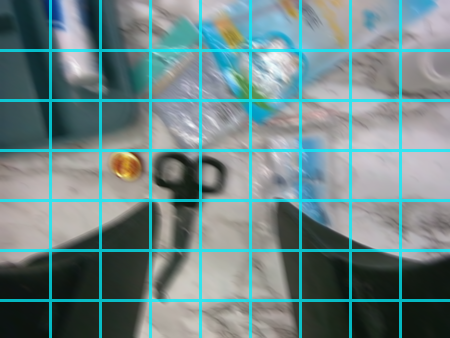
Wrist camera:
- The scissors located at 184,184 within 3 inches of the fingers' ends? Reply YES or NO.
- NO.
